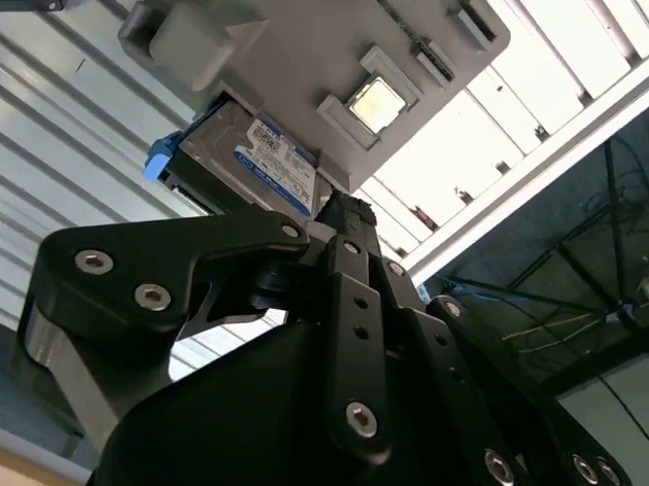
distance camera to pixel (21,88) ... 0.329 m
farther from camera (pixel (384,430) vs pixel (413,352)) ... Pixel (413,352)
nearer the camera, pixel (404,124) or pixel (336,402) ... Pixel (336,402)
pixel (398,244) range from camera ... 0.399 m
dist pixel (21,88) to pixel (398,244) ... 0.354 m
depth at pixel (113,143) ... 0.351 m
